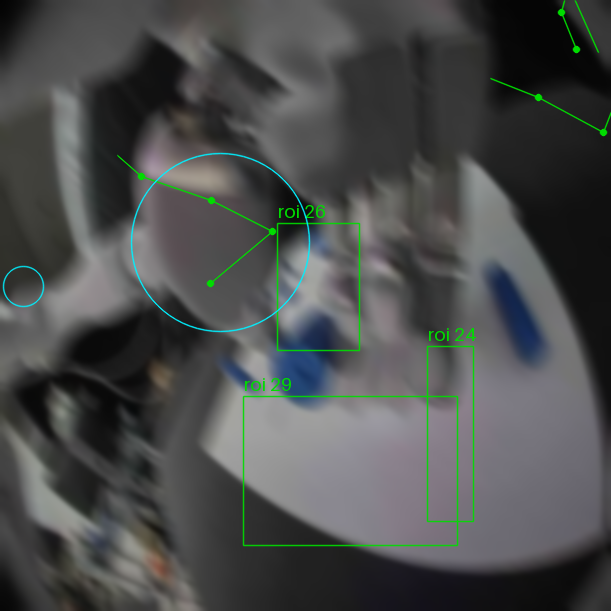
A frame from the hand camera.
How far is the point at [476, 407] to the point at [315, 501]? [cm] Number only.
10.5

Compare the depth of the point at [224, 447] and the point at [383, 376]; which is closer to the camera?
point at [383, 376]

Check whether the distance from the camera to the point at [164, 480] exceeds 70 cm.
No.

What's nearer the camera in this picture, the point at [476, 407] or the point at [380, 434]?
point at [476, 407]

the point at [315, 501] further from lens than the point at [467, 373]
Yes.

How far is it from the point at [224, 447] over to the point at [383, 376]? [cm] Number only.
20.3

